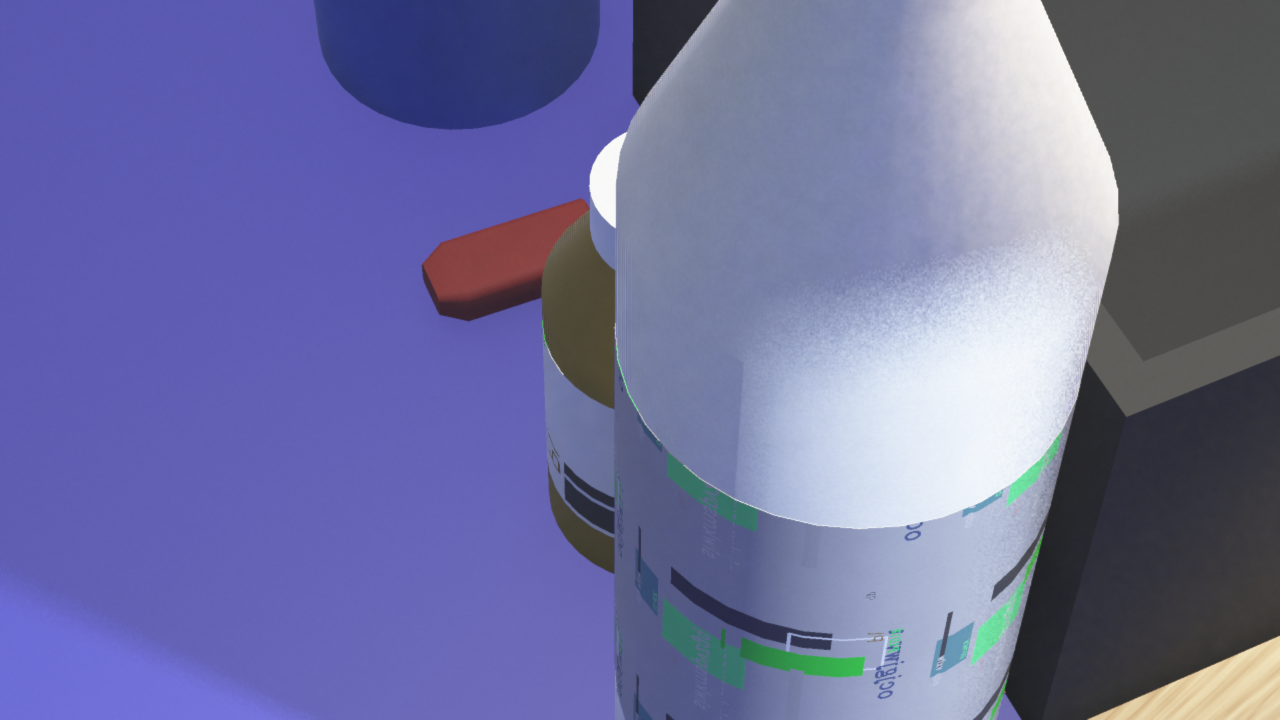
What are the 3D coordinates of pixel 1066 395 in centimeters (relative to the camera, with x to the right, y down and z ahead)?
(6.6, 0.5, 40.3)

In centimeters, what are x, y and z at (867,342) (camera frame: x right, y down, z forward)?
(3.2, -0.2, 36.8)

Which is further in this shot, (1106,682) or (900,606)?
(1106,682)

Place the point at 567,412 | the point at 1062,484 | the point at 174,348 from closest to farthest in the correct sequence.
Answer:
1. the point at 1062,484
2. the point at 567,412
3. the point at 174,348

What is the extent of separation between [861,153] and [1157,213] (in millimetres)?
291

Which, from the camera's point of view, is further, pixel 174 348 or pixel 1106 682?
pixel 174 348

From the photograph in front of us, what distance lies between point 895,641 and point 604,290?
10.8 centimetres

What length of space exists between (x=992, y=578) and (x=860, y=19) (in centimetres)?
12.2

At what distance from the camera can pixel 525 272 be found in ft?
1.989

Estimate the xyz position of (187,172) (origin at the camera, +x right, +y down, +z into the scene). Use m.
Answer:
(-0.111, -0.046, 0.638)

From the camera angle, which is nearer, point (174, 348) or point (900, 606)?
point (900, 606)

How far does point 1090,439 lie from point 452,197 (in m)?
0.215

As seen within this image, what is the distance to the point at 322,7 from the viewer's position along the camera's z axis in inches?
25.14

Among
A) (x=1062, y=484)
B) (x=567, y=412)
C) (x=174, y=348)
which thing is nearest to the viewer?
(x=1062, y=484)

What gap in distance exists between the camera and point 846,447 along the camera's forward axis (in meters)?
0.384

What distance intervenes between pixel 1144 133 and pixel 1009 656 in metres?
0.208

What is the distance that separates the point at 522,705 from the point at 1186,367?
169 millimetres

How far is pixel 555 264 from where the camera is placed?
1.713 ft

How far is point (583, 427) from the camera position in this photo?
1.747 ft

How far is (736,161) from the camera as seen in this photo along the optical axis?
36.4 cm

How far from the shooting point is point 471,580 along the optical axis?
0.570 metres

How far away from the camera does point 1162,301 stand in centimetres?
61.3

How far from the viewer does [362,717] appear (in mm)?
550
